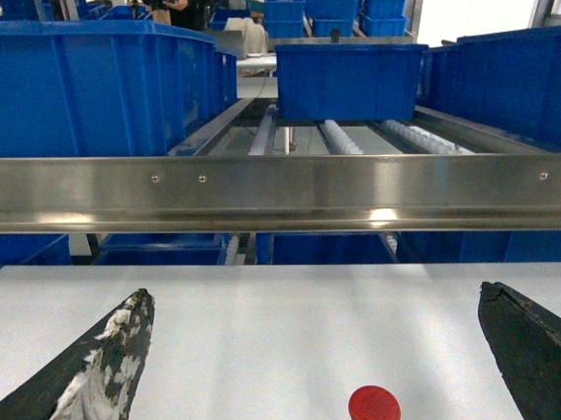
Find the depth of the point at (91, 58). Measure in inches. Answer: About 16.6 in.
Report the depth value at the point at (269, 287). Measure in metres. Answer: About 0.520 m.
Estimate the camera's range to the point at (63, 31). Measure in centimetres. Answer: About 40.7 cm.
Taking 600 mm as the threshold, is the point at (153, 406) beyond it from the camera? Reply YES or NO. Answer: NO.
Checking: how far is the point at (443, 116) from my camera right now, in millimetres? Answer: About 827 mm.
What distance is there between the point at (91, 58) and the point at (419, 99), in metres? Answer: About 0.883 m.
